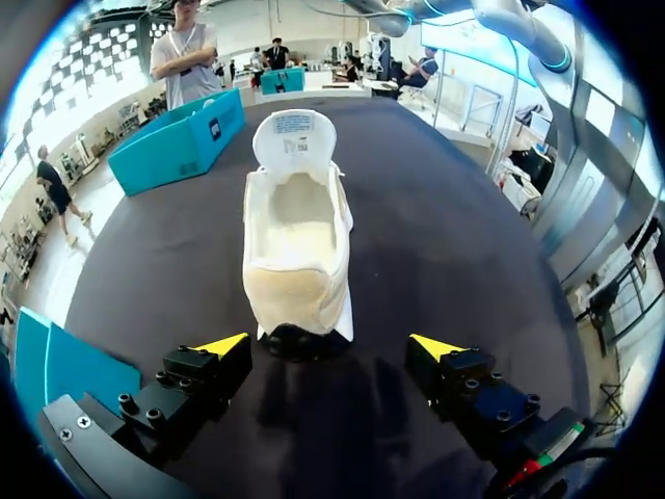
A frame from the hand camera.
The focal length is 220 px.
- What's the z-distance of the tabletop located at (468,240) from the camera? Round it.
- 11 inches
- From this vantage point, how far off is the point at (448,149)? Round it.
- 19 inches
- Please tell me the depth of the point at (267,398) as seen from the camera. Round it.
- 7 inches
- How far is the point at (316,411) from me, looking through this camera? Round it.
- 6 inches
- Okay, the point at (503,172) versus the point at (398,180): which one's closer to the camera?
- the point at (398,180)
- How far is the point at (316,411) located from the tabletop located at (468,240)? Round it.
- 12 inches
